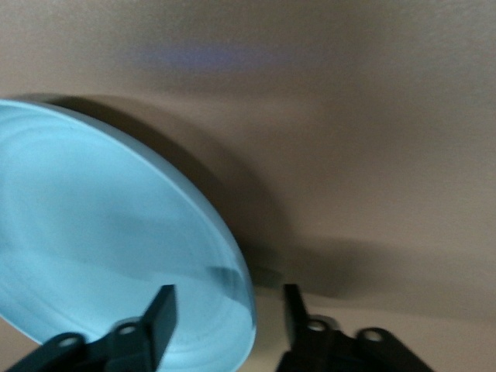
- tool-frame up/down offset to the blue plate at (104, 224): 3.8 cm up.
- fingers to the blue plate forward along the tool axis: 1.1 cm.
- the blue plate left-right offset from the jaws: 7.2 cm left.
